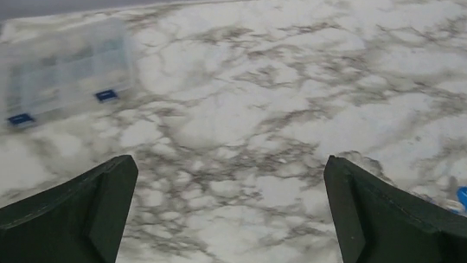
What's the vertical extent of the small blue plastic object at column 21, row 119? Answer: 4.0 centimetres
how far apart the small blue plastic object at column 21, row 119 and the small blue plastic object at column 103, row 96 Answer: 11.4 centimetres
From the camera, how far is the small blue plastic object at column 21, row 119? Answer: 45.7 centimetres
